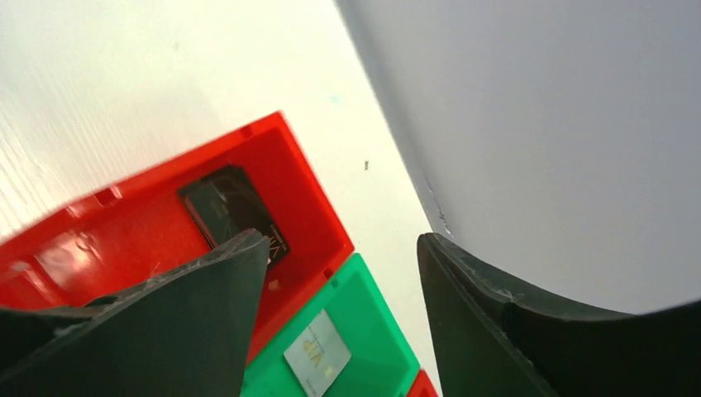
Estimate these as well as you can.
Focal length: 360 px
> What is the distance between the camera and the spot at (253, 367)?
roughly 8.0 inches
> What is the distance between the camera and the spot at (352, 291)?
roughly 11.4 inches
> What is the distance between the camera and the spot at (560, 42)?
roughly 13.3 inches
